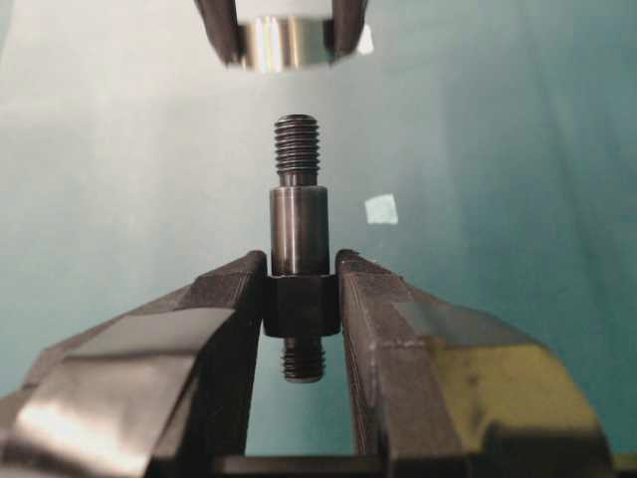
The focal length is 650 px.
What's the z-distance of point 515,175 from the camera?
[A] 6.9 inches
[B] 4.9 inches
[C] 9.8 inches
C
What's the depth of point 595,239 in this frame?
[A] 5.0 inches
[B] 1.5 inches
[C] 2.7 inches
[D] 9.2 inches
D
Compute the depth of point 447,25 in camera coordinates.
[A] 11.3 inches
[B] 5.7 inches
A
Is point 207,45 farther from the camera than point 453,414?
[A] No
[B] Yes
B
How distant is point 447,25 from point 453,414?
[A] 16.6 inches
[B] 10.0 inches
B
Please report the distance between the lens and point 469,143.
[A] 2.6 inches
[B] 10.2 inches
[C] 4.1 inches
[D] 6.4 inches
B
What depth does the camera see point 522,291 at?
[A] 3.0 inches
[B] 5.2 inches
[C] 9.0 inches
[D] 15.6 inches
C
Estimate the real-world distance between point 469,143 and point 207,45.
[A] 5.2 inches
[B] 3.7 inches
A
